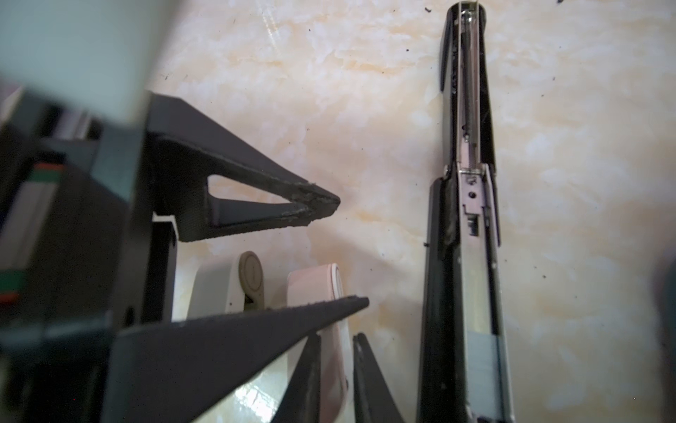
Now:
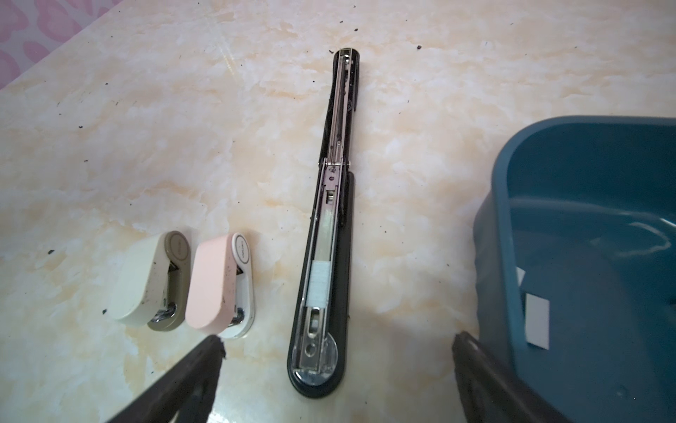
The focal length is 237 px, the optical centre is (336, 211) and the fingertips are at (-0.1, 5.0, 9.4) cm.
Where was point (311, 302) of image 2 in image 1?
[476, 405]
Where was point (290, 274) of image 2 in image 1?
[402, 325]
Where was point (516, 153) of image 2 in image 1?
out of view
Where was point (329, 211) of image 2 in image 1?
[477, 249]
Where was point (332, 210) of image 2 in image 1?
[481, 247]
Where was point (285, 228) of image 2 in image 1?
[388, 255]
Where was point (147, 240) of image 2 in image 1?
[218, 266]
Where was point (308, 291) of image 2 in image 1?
[468, 385]
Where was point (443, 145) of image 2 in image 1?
[623, 147]
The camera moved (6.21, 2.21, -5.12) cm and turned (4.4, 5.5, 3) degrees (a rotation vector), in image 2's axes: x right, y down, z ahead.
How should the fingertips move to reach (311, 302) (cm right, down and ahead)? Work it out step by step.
In image 1: (476, 405)
Lens distortion: small
Corrected for the turn = (476, 405) rotated by (-4.4, -5.5, -3) degrees = (465, 418)
Parallax in x = 465 - 311 = 154 px
Pixels from centre = 465 - 336 = 129 px
Depth = (focal length * move right - pixels from centre * move ahead) / parallax = (237 * 6.21 - 129 * (-5.12)) / 154 = (1471.77 - (-660.48)) / 154 = 2132.25 / 154 = 13.8 cm
Right of the camera ≈ -1.5 cm
Down from the camera ≈ 4.9 cm
From the fingertips = (right, down, depth) - fingertips = (-1.5, 4.9, 13.8) - (-0.1, 5.0, 9.4) = (-1.4, -0.1, 4.4) cm
Between the fingers? no
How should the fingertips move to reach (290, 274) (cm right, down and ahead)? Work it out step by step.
In image 1: (402, 325)
Lens distortion: small
Corrected for the turn = (402, 325) rotated by (-4.4, -5.5, -3) degrees = (387, 342)
Parallax in x = 387 - 290 = 97 px
Pixels from centre = 387 - 336 = 51 px
Depth = (focal length * move right - pixels from centre * move ahead) / parallax = (237 * 6.21 - 51 * (-5.12)) / 97 = (1471.77 - (-261.12)) / 97 = 1732.89 / 97 = 17.9 cm
Right of the camera ≈ -3.4 cm
Down from the camera ≈ 4.4 cm
From the fingertips = (right, down, depth) - fingertips = (-3.4, 4.4, 17.9) - (-0.1, 5.0, 9.4) = (-3.3, -0.6, 8.5) cm
Between the fingers? no
